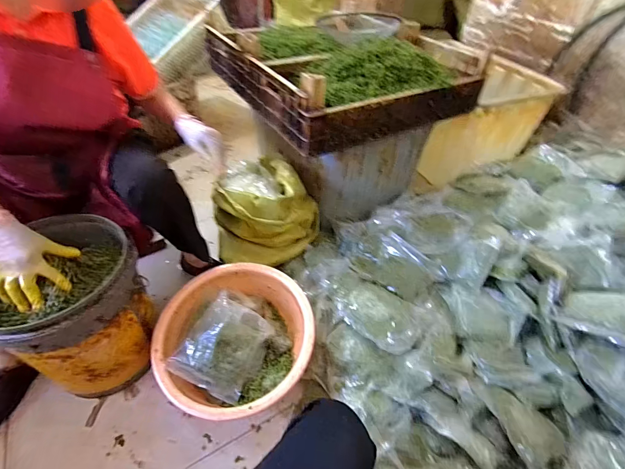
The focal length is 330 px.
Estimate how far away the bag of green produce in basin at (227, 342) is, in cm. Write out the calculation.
Edges: (250, 306), (195, 386)
Real size ≈ 23.6 cm
Apparent size = √((250 − 195)² + (386 − 306)²) = 97 px
Depth = focal length × real size ÷ apparent size = 330 × 23.6 ÷ 97 = 80.3 cm
